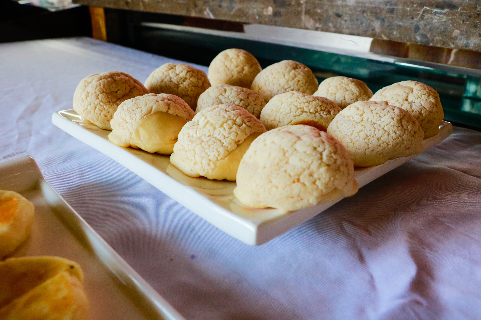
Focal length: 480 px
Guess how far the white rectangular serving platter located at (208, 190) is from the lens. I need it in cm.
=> Roughly 40.6 centimeters.
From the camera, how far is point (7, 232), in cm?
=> Roughly 34.8 centimeters.
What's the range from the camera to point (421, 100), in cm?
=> Roughly 50.3 centimeters.
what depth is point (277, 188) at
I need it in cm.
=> Roughly 35.9 centimeters.
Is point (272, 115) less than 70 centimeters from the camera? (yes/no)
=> Yes.
